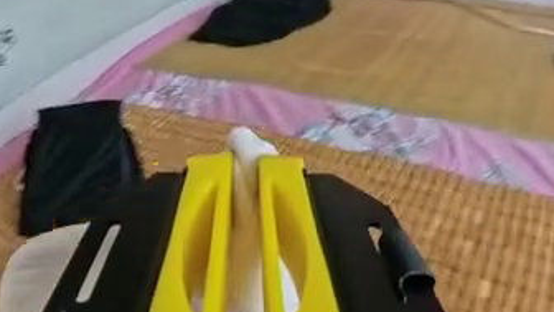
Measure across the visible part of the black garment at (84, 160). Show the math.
Actual span ~ 23.1 cm
Edge pixels: (24, 176), (134, 148)
Span in the image = sqrt((134 - 24)**2 + (176 - 148)**2) = 114 px
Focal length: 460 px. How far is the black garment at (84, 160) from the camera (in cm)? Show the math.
Distance = focal length * actual span / span in the image = 460 * 23.1 / 114 = 93.2 cm
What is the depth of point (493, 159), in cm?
76.8
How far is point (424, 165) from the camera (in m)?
0.795
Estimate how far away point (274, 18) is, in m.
1.392
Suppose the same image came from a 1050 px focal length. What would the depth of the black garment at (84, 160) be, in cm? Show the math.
Distance = focal length * actual span / span in the image = 1050 * 23.1 / 114 = 212.8 cm
